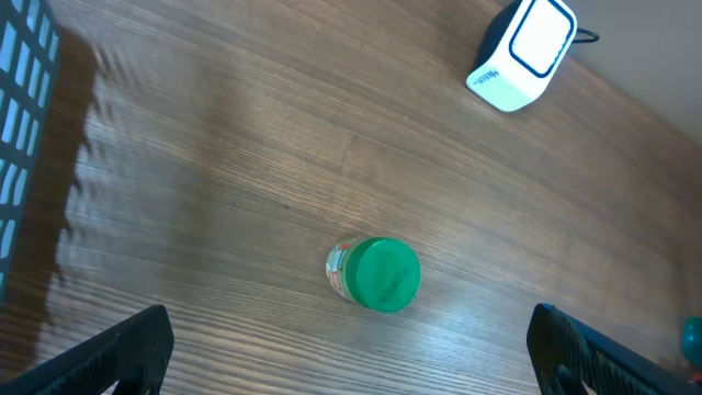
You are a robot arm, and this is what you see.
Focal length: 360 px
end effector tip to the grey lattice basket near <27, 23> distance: 27.7 centimetres
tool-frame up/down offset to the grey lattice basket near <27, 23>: up by 7.3 centimetres
